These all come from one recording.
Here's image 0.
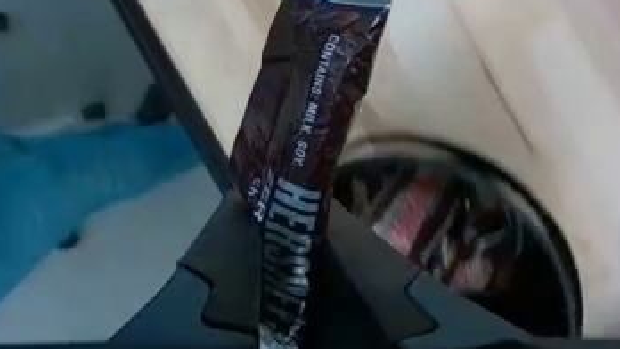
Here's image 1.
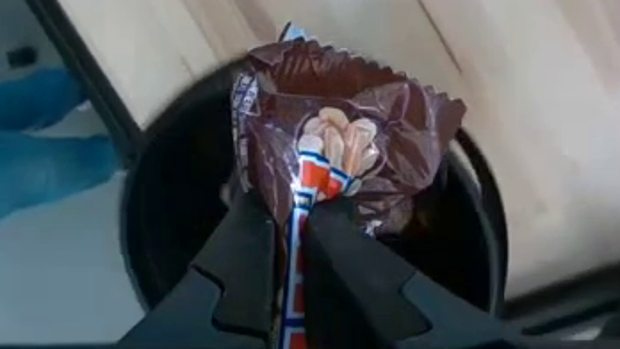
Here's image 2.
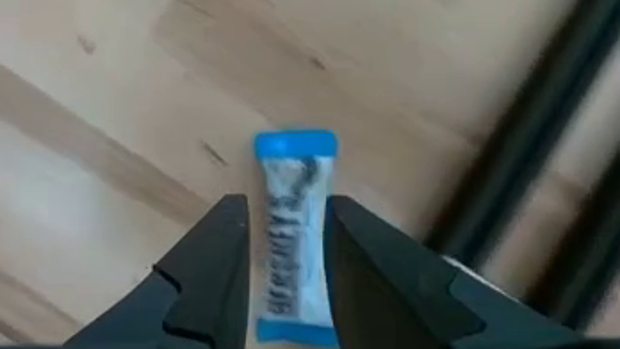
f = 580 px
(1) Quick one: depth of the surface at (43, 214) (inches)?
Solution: 9.2 inches
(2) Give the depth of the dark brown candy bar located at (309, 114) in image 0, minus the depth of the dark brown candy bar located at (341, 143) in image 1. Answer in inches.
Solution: -0.9 inches
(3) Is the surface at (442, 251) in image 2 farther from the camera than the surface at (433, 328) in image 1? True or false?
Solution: true
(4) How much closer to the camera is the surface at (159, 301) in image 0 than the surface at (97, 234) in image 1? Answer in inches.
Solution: 54.4 inches
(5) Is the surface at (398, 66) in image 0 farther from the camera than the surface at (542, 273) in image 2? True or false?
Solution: true
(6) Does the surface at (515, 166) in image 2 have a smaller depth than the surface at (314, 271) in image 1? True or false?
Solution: false
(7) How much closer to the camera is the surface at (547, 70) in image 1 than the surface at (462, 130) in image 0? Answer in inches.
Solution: 3.1 inches
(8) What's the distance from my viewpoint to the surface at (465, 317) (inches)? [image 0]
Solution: 2.7 inches
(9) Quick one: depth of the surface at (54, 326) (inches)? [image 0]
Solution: 65.7 inches
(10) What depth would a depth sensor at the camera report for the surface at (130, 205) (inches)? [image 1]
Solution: 9.2 inches
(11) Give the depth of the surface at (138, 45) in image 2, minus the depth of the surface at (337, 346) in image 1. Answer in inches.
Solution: 6.2 inches
